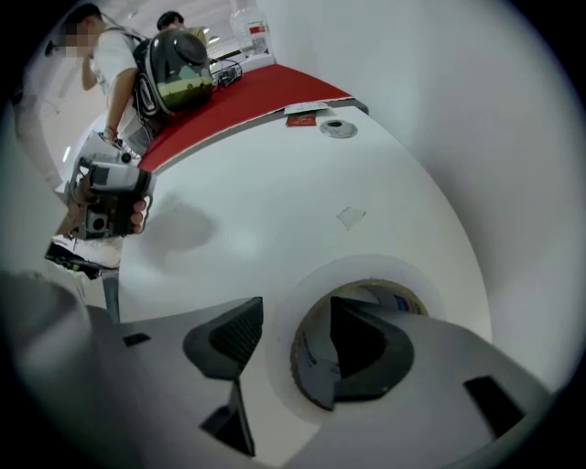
Query: For this image, is the camera closer to the round white table @ column 274, row 183 or not, when compared with the round metal disc @ column 336, row 129?
Result: Yes
Query: depth from camera for the surface at column 304, row 212
Answer in mm.
Result: Roughly 159 millimeters.
Query: Nearer to camera: the surface at column 241, row 293, or the surface at column 221, row 211?
Result: The surface at column 241, row 293, it seems.
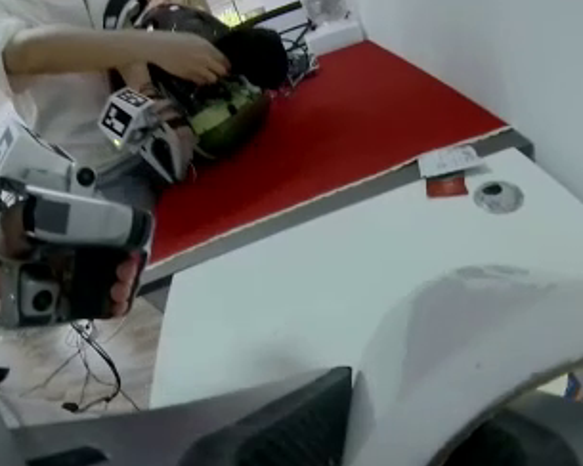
Query: For this image, is the camera closer to the surface at column 352, row 314 or not, when compared with the surface at column 476, row 142?
Result: Yes
Query: depth from camera for the small red tag @ column 448, row 182
Answer in mm.
Result: Roughly 373 millimeters.
Query: Nearer to camera: the surface at column 270, row 243, or the surface at column 130, row 360?
Result: The surface at column 270, row 243, it seems.
